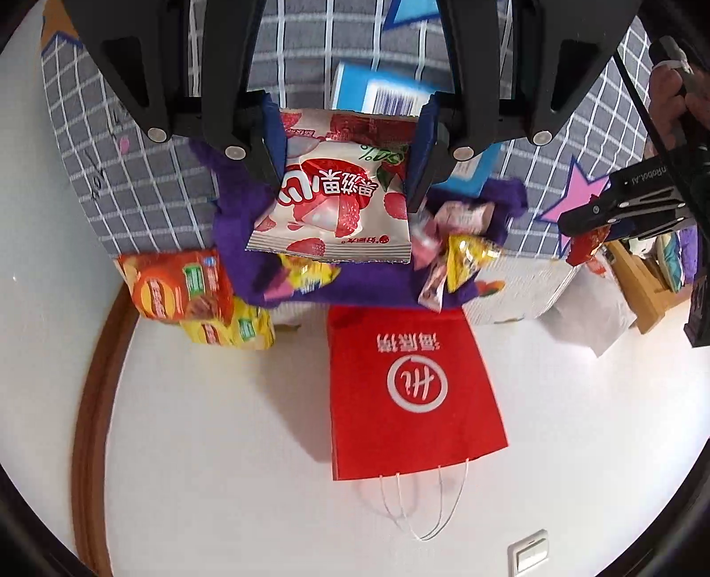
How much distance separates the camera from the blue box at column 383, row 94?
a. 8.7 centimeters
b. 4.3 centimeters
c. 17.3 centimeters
c

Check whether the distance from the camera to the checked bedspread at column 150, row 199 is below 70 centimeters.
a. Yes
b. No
a

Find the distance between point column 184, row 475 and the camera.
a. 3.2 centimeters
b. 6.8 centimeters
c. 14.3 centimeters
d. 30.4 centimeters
d

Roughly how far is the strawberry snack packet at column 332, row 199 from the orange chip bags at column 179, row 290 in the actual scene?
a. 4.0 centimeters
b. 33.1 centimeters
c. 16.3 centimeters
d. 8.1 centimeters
b

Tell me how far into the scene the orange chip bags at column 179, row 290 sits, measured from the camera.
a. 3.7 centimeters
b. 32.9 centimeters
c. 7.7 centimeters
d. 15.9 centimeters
b

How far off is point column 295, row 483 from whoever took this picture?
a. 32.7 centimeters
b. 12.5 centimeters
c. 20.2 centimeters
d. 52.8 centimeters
a

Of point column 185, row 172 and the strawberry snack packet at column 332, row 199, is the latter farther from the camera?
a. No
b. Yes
a

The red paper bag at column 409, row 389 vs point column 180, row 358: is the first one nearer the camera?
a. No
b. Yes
b

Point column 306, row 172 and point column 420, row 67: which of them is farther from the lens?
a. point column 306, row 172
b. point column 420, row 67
b

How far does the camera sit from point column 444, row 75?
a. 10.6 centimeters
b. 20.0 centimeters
b

